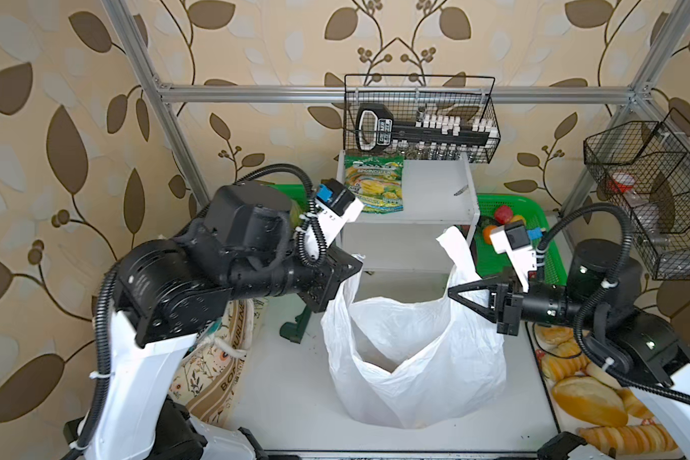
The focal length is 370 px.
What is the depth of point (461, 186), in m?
0.822
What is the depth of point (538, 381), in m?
0.875
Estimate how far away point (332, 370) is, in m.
0.622
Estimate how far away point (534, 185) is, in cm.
117.2
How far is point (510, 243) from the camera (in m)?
0.498
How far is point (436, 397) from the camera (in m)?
0.669
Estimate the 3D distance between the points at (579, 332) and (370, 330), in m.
0.330
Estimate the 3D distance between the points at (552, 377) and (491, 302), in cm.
48.0
